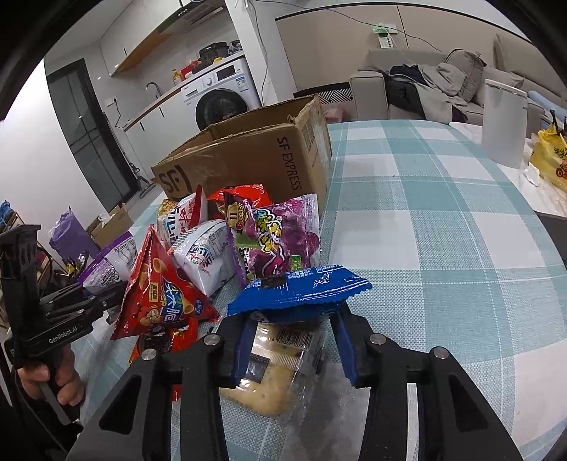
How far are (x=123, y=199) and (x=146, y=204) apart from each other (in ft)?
1.90

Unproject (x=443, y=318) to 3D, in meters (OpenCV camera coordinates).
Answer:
(0.107, 0.052, 0.122)

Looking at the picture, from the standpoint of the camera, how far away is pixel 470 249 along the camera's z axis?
0.498ft

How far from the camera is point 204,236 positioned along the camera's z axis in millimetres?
172

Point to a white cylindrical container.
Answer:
(503,123)

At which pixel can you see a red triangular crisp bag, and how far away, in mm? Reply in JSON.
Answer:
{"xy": [159, 298], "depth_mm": 130}

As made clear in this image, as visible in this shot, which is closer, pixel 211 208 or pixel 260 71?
pixel 211 208

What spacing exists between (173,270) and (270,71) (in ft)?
5.43

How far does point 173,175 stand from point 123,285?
139 mm

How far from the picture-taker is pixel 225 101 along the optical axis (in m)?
1.40

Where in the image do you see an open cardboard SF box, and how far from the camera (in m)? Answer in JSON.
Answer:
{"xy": [255, 160], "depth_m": 0.185}

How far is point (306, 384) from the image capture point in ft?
0.38

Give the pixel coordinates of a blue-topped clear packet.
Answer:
(301, 288)

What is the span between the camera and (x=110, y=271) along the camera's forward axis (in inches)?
6.46

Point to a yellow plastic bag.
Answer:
(549, 160)

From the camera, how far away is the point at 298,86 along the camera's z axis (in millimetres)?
1709

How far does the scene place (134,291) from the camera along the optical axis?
0.396 ft

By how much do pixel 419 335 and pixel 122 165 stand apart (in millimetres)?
3187

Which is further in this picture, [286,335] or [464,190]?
[464,190]

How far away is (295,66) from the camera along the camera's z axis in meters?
1.55

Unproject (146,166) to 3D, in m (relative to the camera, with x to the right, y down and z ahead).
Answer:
(-1.965, -1.055, 2.264)

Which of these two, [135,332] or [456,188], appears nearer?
[135,332]
